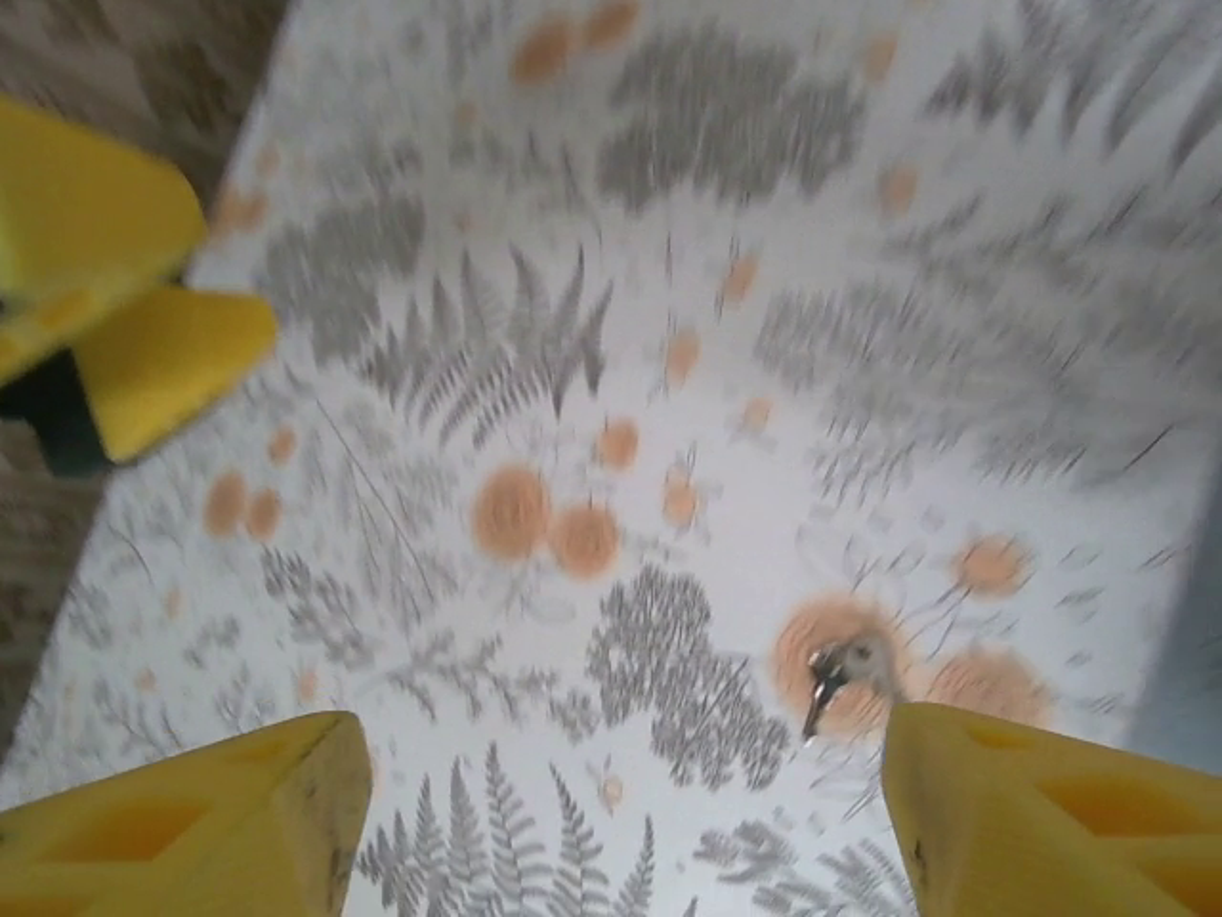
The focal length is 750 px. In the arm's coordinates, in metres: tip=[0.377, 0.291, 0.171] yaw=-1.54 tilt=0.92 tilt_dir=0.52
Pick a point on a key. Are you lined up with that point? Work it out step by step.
Key: pixel (835, 681)
Spot straight below the gripper: (900, 723)
Offset right in the picture: about -0.018 m
Offset up in the picture: about 0.014 m
Picture right, in the arm's axes = (cos(yaw), sin(yaw)) = (cos(-1.54), sin(-1.54)) = (0.031, -1.000)
Picture up, in the arm's axes = (-sin(yaw), cos(yaw)) = (1.000, 0.031)
Move = offset right * picture right + offset up * picture up = -0.018 * (0.031, -1.000) + 0.014 * (1.000, 0.031) = (0.013, 0.018) m
New position = tip + move = (0.377, 0.291) + (0.013, 0.018) = (0.390, 0.309) m
Length of the move = sqrt(0.013^2 + 0.018^2) = 0.022 m
Lined up (within 0.02 m)? 0.022 >= 0.02, so no
